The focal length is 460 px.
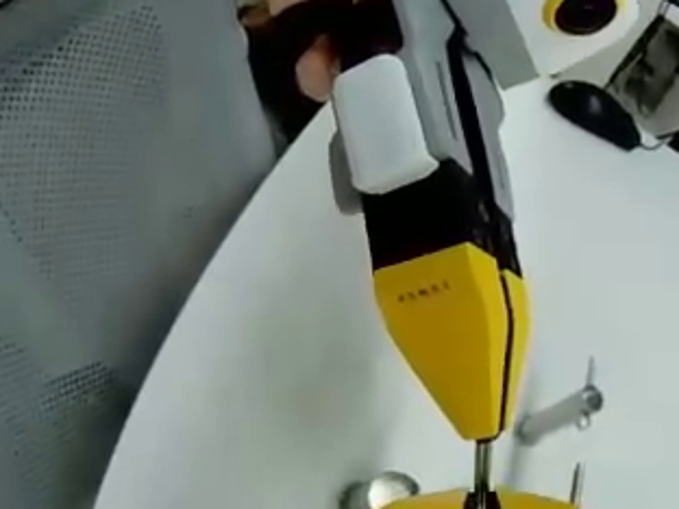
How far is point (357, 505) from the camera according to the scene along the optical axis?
179mm

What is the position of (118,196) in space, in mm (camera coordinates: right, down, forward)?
(-120, -32, 226)

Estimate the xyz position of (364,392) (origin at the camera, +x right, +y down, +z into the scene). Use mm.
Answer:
(11, 70, 229)

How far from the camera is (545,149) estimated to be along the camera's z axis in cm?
37.4

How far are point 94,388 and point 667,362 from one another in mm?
386

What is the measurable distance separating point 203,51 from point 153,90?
1.49 inches

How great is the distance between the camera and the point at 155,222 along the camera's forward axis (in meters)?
0.25

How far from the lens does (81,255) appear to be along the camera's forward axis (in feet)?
0.71

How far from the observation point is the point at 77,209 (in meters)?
0.20

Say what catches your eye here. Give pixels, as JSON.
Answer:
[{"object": "thin cotter pin", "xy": [482, 466]}]

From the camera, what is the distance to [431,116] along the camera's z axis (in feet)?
0.34

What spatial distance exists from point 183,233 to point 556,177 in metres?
0.29

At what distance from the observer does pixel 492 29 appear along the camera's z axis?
5.29 inches

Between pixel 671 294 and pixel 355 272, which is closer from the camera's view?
pixel 355 272

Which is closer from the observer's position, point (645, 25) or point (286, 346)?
point (286, 346)

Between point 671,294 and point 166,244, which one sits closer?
point 166,244

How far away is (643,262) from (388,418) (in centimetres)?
25.6

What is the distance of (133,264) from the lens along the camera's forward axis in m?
0.25
